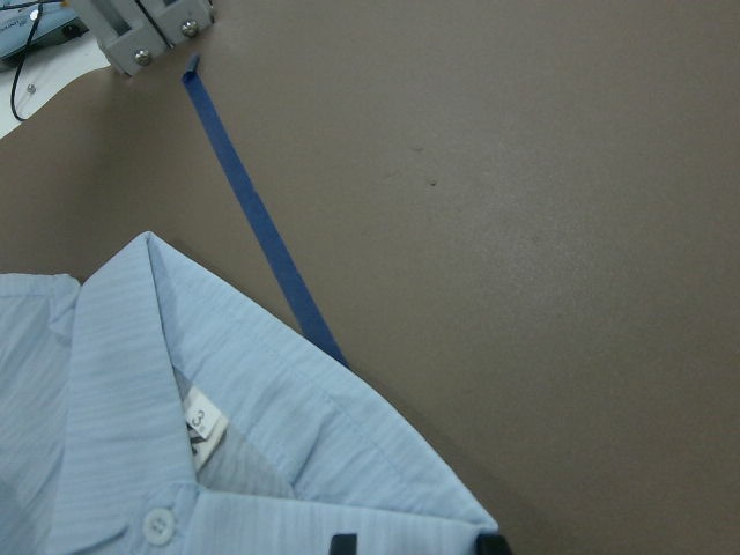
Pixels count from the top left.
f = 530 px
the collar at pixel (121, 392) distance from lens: 22cm
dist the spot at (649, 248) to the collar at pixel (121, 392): 21cm
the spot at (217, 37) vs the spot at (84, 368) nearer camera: the spot at (84, 368)
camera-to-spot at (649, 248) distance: 19cm
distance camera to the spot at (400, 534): 16cm
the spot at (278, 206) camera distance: 25cm
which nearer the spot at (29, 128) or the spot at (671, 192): the spot at (671, 192)
